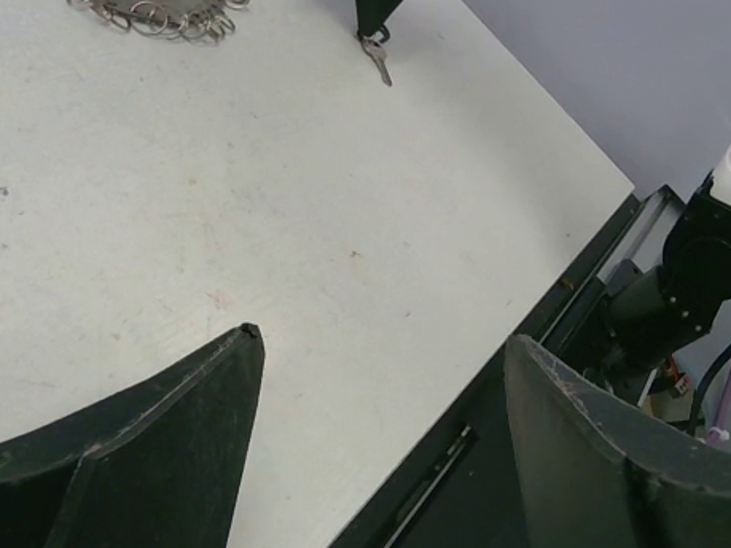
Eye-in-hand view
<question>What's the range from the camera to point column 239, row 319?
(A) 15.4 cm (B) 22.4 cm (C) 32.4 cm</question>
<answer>(C) 32.4 cm</answer>
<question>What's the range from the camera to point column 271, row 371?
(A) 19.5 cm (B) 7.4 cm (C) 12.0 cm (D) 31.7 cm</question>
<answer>(D) 31.7 cm</answer>
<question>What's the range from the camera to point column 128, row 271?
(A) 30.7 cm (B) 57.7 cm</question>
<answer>(A) 30.7 cm</answer>
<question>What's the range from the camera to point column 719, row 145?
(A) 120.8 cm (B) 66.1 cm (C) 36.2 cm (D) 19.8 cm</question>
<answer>(B) 66.1 cm</answer>
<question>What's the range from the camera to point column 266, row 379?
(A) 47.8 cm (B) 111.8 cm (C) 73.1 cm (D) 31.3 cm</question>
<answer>(D) 31.3 cm</answer>
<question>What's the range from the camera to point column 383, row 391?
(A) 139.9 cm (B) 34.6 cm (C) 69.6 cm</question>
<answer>(B) 34.6 cm</answer>
